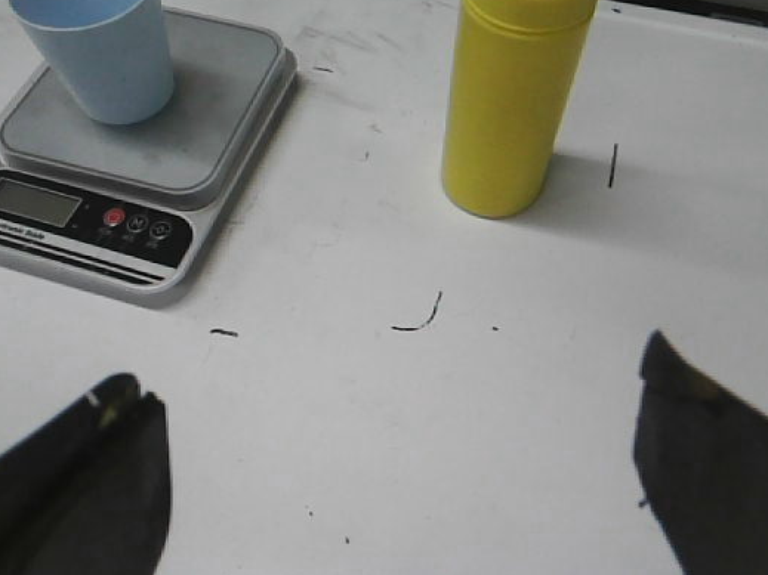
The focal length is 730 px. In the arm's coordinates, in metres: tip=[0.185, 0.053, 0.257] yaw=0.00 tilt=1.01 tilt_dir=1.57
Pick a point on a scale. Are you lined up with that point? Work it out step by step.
Scale: at (108, 209)
Going straight down, the gripper lands: below the image
Error right in the image ≈ -0.164 m
Error up in the image ≈ 0.217 m
Image right, in the arm's axes = (cos(yaw), sin(yaw)) = (cos(0.00), sin(0.00)) = (1.000, 0.000)
Image up, in the arm's axes = (-sin(yaw), cos(yaw)) = (0.000, 1.000)
Move = error right · image right + error up · image up = -0.164 · (1.000, 0.000) + 0.217 · (0.000, 1.000) = (-0.164, 0.217) m
Target = tip + move = (0.185, 0.053) + (-0.164, 0.217) = (0.021, 0.270) m
Distance to move = √((-0.164)² + 0.217²) = 0.272 m
Lined up (within 0.02 m)? 0.272 ≥ 0.02, so no
